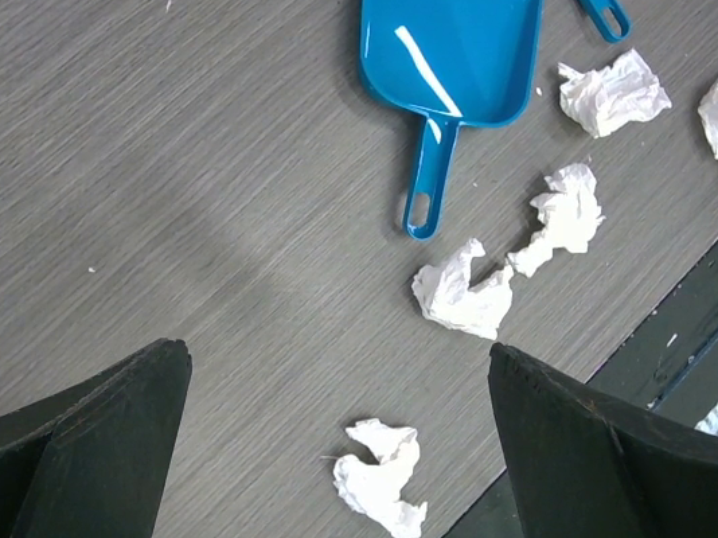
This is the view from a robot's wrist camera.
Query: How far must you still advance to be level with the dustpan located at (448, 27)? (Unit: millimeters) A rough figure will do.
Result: 255mm.
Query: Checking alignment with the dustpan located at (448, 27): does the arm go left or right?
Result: Right.
